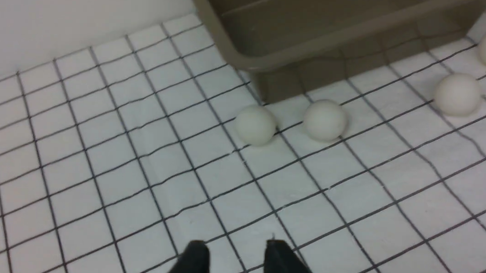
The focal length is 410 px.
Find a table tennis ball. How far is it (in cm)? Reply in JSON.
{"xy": [457, 95], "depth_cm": 38.7}
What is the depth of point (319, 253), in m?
0.348
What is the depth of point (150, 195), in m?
0.401
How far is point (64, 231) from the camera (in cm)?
39.1
